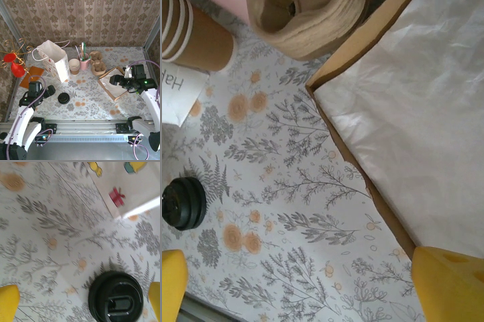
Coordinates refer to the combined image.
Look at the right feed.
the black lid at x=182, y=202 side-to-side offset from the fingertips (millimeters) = 178 to the left
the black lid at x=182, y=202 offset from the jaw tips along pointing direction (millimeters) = 276
